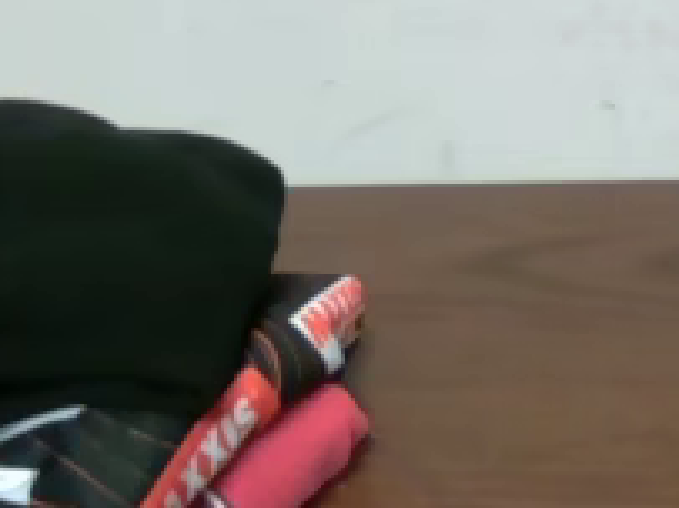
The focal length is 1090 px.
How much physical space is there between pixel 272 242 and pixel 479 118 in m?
0.245

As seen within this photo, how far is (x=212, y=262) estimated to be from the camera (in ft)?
1.171

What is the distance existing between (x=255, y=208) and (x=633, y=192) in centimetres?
27.0

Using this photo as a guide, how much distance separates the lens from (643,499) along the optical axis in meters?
0.362

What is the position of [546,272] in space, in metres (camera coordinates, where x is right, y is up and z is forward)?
(0.101, -0.009, 0.518)

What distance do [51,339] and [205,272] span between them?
5.3 centimetres

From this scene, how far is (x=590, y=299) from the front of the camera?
0.491 metres

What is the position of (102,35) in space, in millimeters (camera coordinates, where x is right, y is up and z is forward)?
(-127, 118, 628)

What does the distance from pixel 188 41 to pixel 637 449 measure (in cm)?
35.2

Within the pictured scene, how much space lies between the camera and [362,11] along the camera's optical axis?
1.949 feet

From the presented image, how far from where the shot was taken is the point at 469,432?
1.347ft

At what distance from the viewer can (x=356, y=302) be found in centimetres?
43.7

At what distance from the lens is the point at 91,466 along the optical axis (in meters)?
0.302

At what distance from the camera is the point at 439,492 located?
37.9 cm

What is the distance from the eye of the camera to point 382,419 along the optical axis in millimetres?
424

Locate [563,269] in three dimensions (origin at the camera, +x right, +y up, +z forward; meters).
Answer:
(0.109, -0.008, 0.520)
